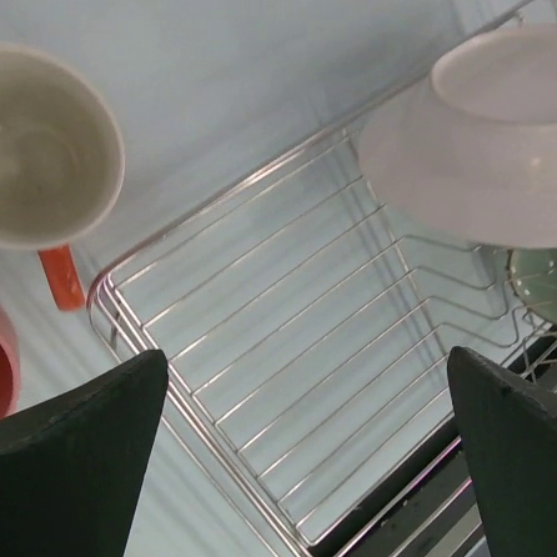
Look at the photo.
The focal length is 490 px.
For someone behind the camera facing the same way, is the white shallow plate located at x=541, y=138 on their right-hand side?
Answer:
Yes.
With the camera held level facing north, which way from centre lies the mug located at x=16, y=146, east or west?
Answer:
West.
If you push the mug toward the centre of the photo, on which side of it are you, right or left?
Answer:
Left.
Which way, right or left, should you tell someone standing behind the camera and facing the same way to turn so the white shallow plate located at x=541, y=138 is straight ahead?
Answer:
Right.
